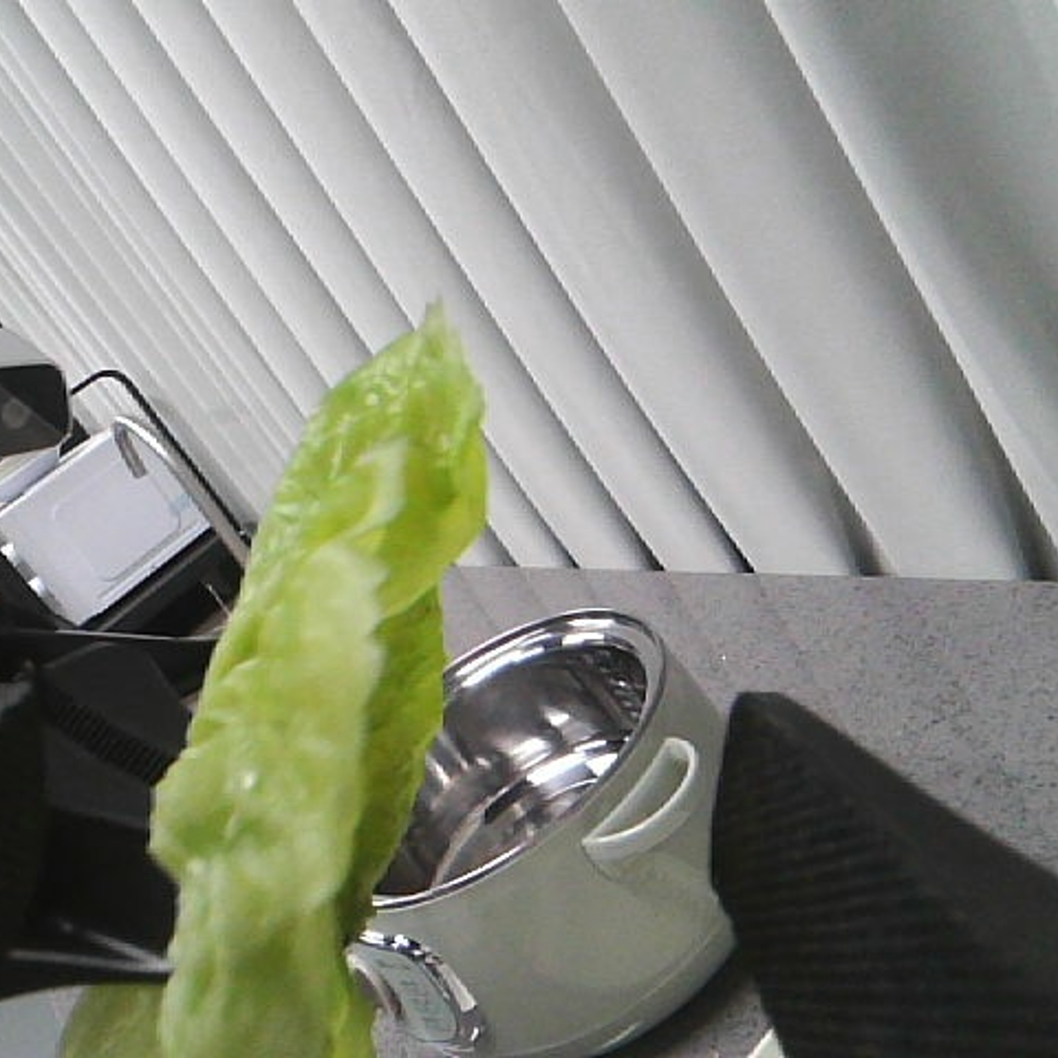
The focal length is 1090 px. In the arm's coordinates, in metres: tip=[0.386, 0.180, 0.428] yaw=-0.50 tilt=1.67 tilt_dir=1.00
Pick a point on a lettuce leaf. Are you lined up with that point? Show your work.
Lettuce leaf: pixel (285, 799)
Spot straight below the gripper: (391, 770)
Error right in the image ~ -0.010 m
Error up in the image ~ -0.004 m
Image right, in the arm's axes = (cos(yaw), sin(yaw)) = (cos(-0.50), sin(-0.50)) = (0.878, -0.479)
Image up, in the arm's axes = (-sin(yaw), cos(yaw)) = (0.479, 0.878)
Move = error right * image right + error up * image up = -0.010 * (0.878, -0.479) + (-0.004) * (0.479, 0.878) = (-0.011, 0.001) m
Goal = tip + move = (0.386, 0.180) + (-0.011, 0.001) = (0.375, 0.181) m
Distance to move = sqrt((-0.011)**2 + 0.001**2) = 0.011 m
Lined up (within 0.02 m)? 0.011 < 0.02, so yes
